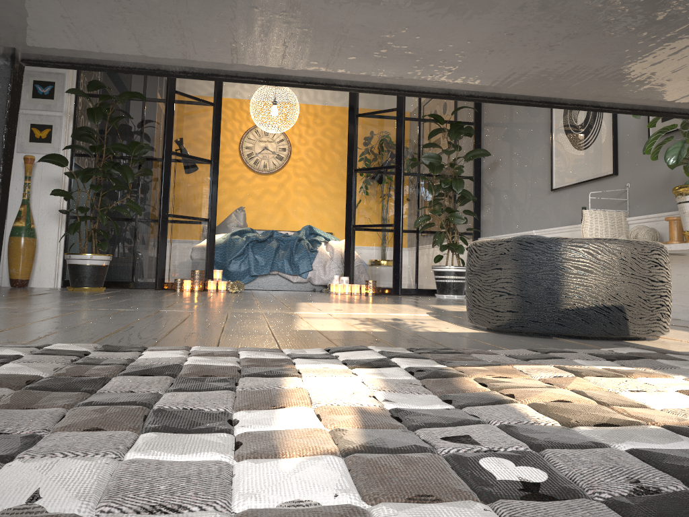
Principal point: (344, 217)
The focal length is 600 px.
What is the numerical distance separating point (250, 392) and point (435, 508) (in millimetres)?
437

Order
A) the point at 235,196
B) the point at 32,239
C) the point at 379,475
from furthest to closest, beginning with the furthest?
the point at 235,196 → the point at 32,239 → the point at 379,475

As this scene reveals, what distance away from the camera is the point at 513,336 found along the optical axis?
2.02m

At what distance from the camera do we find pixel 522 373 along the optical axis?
1.10 m

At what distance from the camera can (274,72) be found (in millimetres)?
783

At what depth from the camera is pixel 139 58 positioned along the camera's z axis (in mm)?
746

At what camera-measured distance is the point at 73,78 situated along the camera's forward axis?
18.0 ft

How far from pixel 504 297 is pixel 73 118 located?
476cm

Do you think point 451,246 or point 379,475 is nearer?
point 379,475

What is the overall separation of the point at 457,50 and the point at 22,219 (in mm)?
5131

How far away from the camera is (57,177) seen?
5.31m

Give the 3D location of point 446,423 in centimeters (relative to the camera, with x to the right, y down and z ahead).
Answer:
(12, 25, 72)

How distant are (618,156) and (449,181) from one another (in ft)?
5.87

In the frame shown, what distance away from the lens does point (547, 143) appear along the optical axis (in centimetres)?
483

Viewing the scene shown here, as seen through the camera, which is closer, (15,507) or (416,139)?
(15,507)

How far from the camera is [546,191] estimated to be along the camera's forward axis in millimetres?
4800

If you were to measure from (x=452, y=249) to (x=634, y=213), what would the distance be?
2300 mm

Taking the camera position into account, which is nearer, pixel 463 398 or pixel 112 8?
pixel 112 8

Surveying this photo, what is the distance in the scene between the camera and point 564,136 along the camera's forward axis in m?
4.53

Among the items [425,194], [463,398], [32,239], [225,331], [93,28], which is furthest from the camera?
[425,194]

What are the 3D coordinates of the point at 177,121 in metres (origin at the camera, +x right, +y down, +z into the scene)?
(-1.49, -0.86, 5.32)

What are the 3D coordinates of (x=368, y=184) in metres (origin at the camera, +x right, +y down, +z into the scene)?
(0.23, -0.33, 5.78)

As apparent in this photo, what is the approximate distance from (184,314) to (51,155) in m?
2.68
